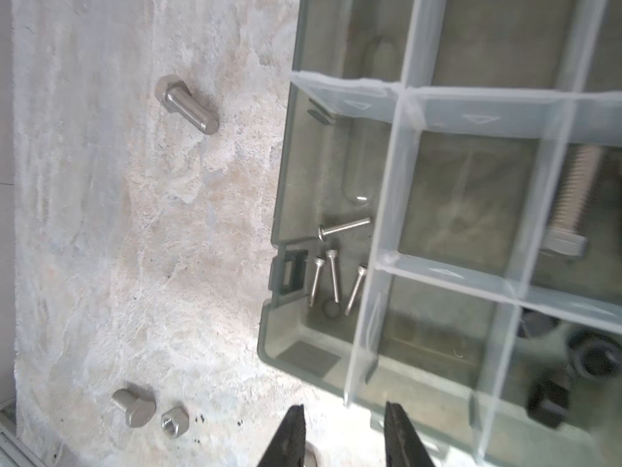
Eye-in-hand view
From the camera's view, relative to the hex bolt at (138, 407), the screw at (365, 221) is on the right.
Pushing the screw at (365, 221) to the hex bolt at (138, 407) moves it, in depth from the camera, farther
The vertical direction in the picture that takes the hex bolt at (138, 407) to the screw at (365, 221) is up.
